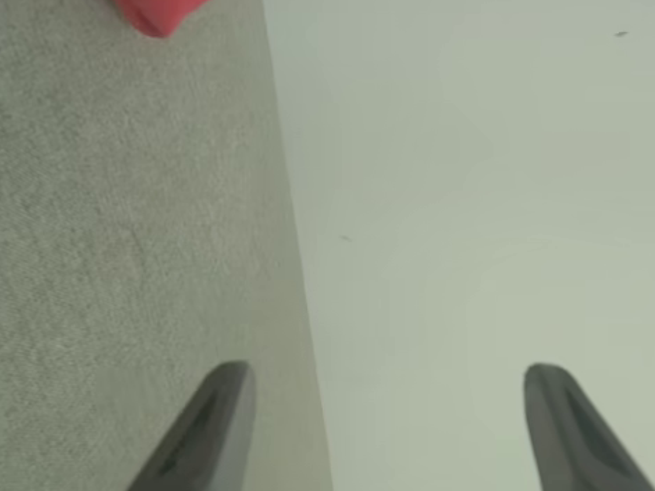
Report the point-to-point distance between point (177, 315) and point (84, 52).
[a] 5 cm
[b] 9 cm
b
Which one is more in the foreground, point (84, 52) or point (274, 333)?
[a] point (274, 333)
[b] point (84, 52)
b
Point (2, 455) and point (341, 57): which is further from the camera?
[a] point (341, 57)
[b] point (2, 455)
a
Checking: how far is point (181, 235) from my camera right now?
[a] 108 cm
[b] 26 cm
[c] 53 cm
b
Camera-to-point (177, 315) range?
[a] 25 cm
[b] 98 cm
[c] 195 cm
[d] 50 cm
a
